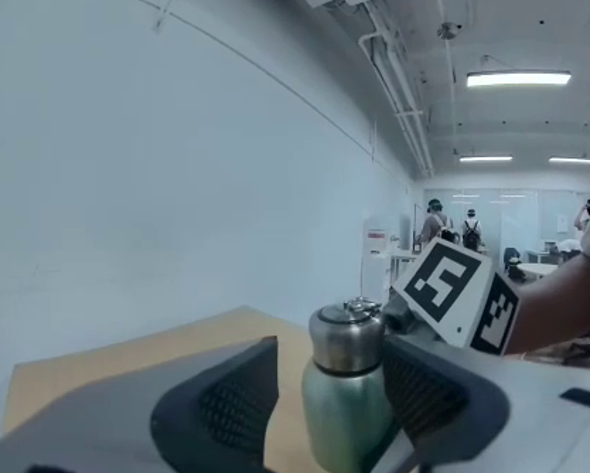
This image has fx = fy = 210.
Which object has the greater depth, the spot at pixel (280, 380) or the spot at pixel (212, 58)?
the spot at pixel (212, 58)
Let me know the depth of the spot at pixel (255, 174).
around 124 cm
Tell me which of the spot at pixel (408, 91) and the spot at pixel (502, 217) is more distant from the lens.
the spot at pixel (502, 217)
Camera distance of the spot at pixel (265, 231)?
around 132 cm
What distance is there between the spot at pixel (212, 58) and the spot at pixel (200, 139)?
around 47 cm
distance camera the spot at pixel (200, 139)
around 96 cm
